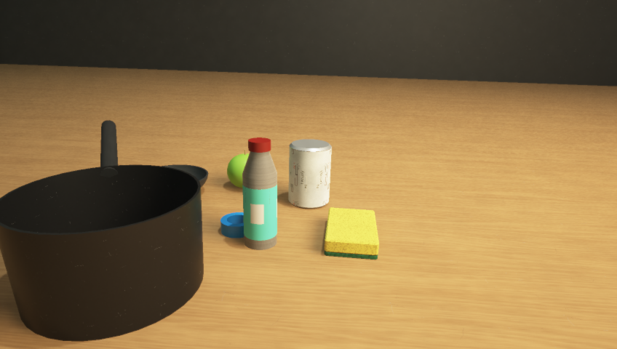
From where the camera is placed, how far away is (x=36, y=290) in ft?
1.16

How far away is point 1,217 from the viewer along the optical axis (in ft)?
1.29

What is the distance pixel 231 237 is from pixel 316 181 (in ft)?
0.57

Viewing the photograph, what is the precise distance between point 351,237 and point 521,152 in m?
0.80

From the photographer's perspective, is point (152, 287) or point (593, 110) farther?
point (593, 110)

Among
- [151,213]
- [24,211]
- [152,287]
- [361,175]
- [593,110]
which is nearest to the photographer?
[152,287]

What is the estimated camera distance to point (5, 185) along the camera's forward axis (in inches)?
29.34

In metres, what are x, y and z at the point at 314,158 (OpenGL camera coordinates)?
(0.010, 0.026, -0.647)

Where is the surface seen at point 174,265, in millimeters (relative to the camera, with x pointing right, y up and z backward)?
(-138, -93, -398)

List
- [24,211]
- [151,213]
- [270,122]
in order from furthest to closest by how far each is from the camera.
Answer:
[270,122] → [151,213] → [24,211]

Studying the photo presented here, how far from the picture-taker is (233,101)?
1859 millimetres

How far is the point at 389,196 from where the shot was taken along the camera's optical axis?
74.8 cm

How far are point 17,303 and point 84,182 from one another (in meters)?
0.16

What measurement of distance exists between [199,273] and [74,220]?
0.613 ft

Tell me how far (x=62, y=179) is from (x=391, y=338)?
425 mm

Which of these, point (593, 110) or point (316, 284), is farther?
point (593, 110)

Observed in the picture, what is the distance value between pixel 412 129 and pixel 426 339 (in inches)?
41.27

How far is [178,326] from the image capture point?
0.39 metres

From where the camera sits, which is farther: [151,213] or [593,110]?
[593,110]

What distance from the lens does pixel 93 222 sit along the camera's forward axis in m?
0.52

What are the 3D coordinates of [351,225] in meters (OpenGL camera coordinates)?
(0.062, -0.075, -0.566)

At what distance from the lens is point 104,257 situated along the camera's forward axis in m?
0.35

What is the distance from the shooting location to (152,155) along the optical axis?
3.145ft
